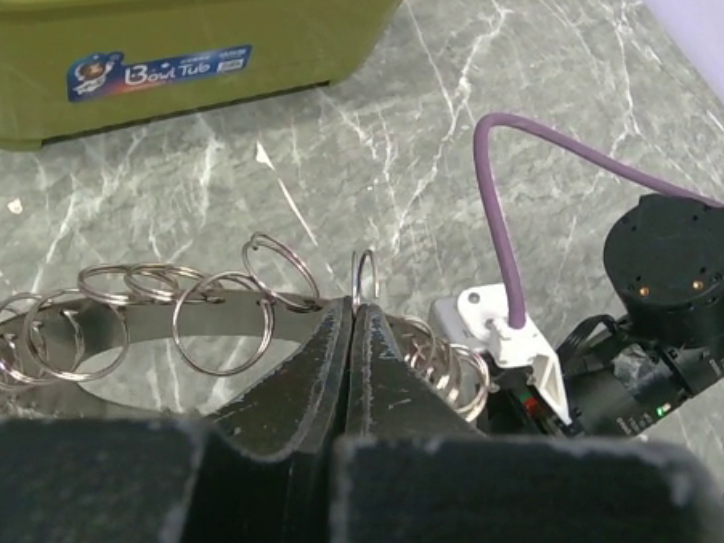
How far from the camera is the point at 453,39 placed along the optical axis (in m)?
0.64

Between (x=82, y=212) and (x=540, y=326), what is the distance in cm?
36.2

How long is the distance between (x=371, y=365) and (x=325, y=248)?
38.3 centimetres

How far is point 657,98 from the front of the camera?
2.361 feet

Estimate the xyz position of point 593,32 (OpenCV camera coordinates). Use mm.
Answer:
(277, -286, 729)

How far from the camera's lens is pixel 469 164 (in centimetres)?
57.1

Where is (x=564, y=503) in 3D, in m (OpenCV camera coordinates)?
(0.010, 0.012, 0.032)

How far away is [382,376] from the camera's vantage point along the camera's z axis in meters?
0.10

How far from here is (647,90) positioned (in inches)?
28.27

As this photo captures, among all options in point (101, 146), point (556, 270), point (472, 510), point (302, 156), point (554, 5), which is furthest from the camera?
point (554, 5)

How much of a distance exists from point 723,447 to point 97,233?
0.53 meters

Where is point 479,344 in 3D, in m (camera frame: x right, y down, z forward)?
(0.055, 0.034, 0.294)

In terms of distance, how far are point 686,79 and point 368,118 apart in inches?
18.12

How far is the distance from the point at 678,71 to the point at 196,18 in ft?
2.09

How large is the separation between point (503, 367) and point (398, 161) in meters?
0.29

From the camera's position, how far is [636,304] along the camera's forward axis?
11.22 inches

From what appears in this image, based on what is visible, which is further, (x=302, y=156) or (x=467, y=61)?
(x=467, y=61)

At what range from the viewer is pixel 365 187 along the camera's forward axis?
521 mm

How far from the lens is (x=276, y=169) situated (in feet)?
1.64

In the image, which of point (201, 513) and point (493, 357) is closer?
point (201, 513)

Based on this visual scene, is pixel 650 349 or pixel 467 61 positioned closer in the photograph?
pixel 650 349

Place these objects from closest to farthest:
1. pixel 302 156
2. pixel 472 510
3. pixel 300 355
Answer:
1. pixel 472 510
2. pixel 300 355
3. pixel 302 156

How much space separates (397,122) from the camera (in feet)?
1.84
